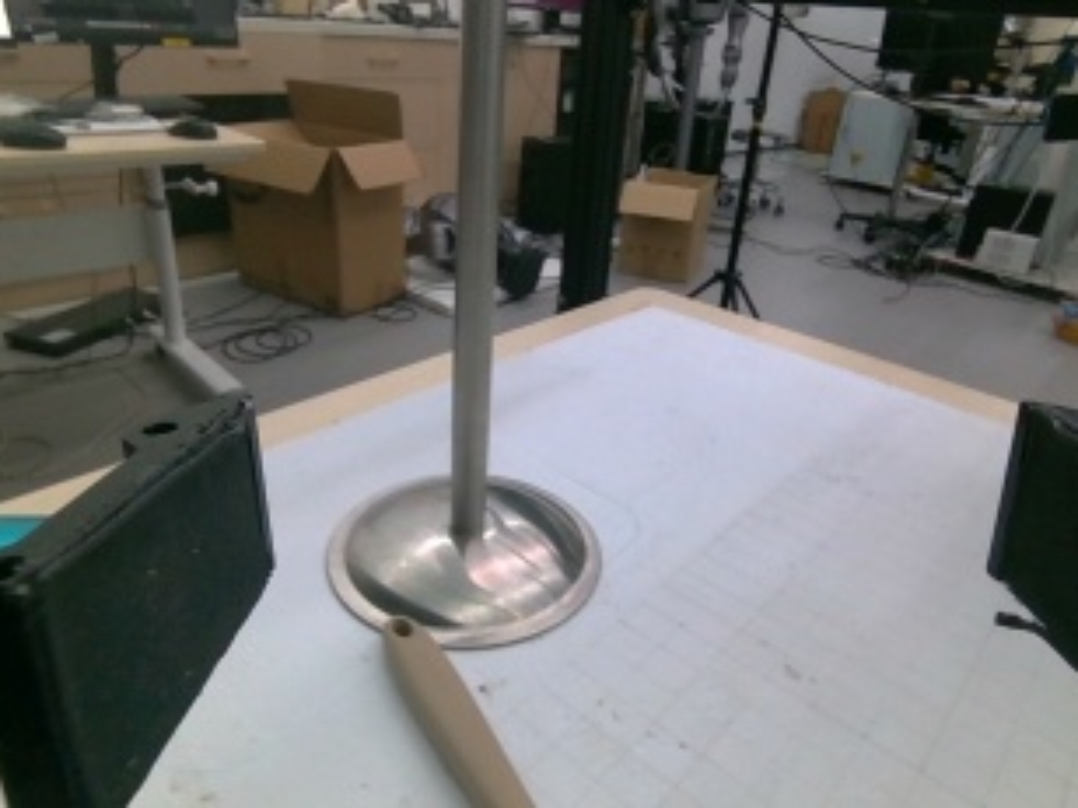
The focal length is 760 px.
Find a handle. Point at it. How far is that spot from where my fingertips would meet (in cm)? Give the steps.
Where the fingertips would meet: pixel (618, 438), depth ≈ 11.4 cm
Handle: pixel (453, 722), depth ≈ 30.8 cm
Forward = object depth − fingertip depth = 30.8 − 11.4 = 19.4 cm
Right of the fingertips ≈ -5.0 cm
Down from the fingertips ≈ 12.8 cm
Straight-line distance = √(forward² + right² + down²) = √(19.4² + (-5.0)² + 12.8²) = 23.8 cm
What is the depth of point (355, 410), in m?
0.577
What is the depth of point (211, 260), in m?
2.629
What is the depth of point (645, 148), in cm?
397.5
